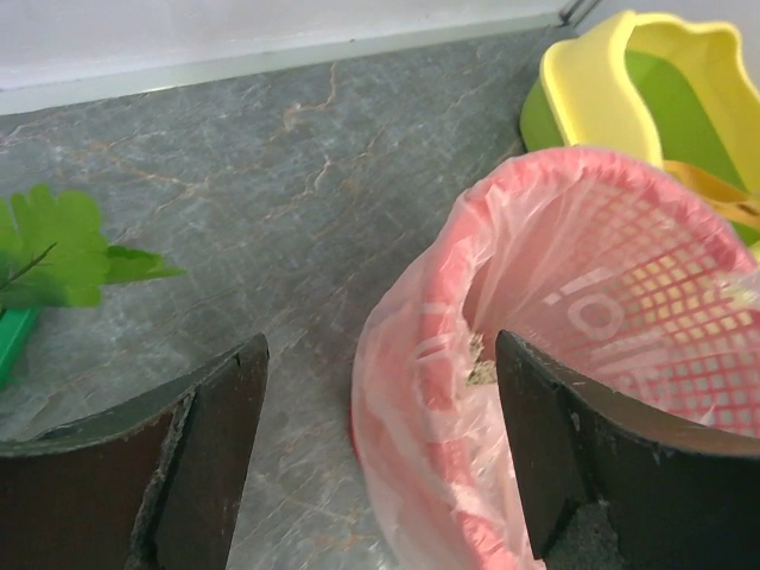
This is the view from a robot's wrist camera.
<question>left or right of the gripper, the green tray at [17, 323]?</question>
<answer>Left, no doubt.</answer>
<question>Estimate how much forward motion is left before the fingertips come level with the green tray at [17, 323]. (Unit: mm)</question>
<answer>That'd be 71 mm.</answer>
